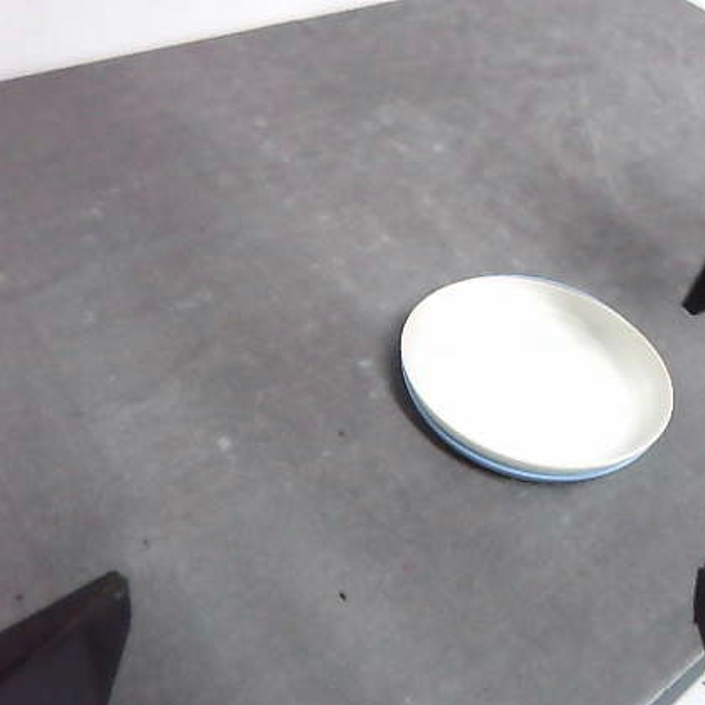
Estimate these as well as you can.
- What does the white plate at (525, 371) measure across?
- ~20.1 cm.
